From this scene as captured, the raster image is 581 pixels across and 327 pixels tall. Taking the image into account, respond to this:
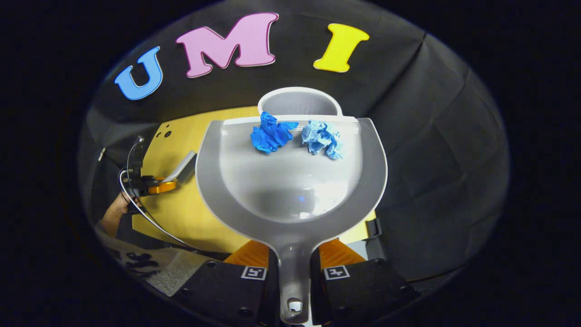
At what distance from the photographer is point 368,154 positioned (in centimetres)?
15.1

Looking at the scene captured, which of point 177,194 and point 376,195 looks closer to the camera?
point 376,195

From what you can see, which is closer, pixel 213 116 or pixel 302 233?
pixel 302 233

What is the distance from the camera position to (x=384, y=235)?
636 millimetres

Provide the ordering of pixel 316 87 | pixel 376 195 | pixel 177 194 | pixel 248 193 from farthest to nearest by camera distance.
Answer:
pixel 316 87
pixel 177 194
pixel 248 193
pixel 376 195

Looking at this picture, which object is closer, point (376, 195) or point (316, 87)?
point (376, 195)

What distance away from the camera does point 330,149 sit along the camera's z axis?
15.8cm

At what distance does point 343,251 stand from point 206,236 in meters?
0.469

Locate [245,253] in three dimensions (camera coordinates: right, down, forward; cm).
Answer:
(-3.4, 7.3, 8.7)

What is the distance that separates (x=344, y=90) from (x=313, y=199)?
62.2cm

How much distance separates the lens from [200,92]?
0.500 metres

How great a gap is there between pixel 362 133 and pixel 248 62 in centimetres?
51.9

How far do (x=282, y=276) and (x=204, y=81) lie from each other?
72.9 centimetres

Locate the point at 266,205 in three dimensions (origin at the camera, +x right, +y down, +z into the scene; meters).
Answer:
(-0.026, 0.046, 0.146)

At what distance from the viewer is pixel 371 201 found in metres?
0.116

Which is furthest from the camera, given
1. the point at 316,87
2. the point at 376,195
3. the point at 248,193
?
the point at 316,87

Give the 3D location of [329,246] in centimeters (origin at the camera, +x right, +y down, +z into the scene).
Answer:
(3.0, 7.1, 9.6)

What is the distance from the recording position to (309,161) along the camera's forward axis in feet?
0.522

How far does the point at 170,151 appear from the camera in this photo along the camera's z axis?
1.781 feet

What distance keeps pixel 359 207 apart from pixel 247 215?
0.361 feet

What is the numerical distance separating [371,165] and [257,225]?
138 millimetres

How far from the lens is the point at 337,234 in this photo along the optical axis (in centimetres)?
10.4

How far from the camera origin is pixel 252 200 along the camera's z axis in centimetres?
14.8
